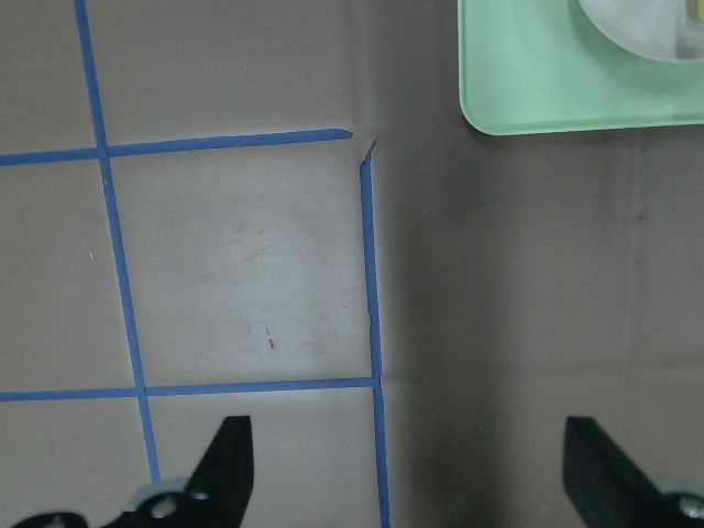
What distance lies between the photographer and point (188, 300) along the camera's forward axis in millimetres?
495

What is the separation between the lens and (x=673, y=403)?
497 millimetres

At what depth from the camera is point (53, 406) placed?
0.523 m

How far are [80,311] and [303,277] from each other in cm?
22.4

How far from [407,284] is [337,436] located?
0.173 meters

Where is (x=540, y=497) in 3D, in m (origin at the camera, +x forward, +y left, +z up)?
(0.522, -0.189, -0.241)

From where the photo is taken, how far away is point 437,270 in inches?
18.90

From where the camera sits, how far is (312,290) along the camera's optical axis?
48.8cm

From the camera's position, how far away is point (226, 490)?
121 millimetres

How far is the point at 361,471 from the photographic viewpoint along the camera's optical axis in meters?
0.524

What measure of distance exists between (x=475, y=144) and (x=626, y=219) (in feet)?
0.508

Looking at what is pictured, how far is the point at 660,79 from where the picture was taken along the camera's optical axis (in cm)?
43.9

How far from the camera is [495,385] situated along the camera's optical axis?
1.641 feet

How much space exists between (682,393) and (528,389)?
149 millimetres

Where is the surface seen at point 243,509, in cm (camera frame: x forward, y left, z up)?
(14.1, 3.1, -6.8)

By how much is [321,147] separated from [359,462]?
0.317 meters

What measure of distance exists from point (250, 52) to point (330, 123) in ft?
0.307

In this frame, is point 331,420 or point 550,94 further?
point 331,420

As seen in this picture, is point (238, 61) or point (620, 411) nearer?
point (238, 61)

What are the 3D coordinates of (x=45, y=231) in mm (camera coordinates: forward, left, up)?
(488, 299, 30)

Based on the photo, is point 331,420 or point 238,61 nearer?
point 238,61
